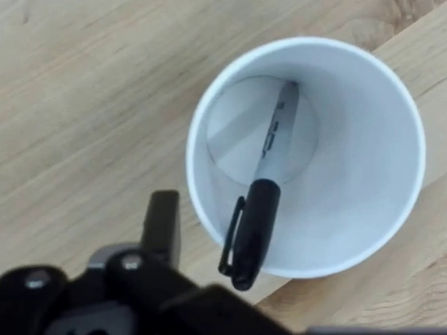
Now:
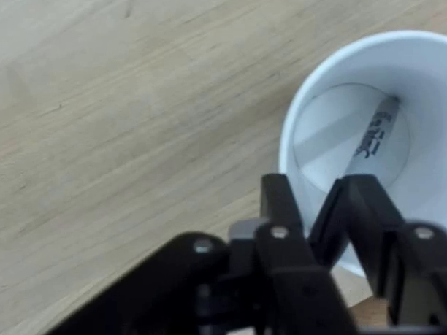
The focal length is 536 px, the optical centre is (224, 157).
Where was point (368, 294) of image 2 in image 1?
[287, 280]
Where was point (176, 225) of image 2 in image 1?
[97, 231]
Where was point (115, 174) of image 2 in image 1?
[29, 186]
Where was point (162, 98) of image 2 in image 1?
[72, 105]
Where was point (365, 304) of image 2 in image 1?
[290, 286]
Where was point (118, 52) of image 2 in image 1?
[20, 60]
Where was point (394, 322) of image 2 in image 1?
on the gripper
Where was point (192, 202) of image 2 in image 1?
[113, 206]
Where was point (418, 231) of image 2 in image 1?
on the gripper
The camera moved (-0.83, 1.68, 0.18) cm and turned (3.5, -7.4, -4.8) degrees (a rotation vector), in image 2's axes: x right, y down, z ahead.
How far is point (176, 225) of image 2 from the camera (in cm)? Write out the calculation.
In image 1: (97, 231)
Lens distortion: small
Without the rotation = (97, 231) rotated by (-3.5, 7.4, 4.8) degrees = (160, 255)
Parallax in y = 255 - 225 = 30 px
Pixels from centre = 255 - 157 = 98 px
Depth = (focal length * move down - pixels from centre * move ahead) / parallax = (536 * 1.68 - 98 * 0.18) / 30 = (900.48 - 17.64) / 30 = 882.84 / 30 = 29.4 cm
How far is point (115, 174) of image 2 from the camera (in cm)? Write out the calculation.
In image 1: (29, 186)
Lens distortion: small
Without the rotation = (29, 186) rotated by (-3.5, 7.4, 4.8) degrees = (101, 204)
Parallax in y = 204 - 174 = 30 px
Pixels from centre = 204 - 157 = 47 px
Depth = (focal length * move down - pixels from centre * move ahead) / parallax = (536 * 1.68 - 47 * 0.18) / 30 = (900.48 - 8.46) / 30 = 892.02 / 30 = 29.7 cm
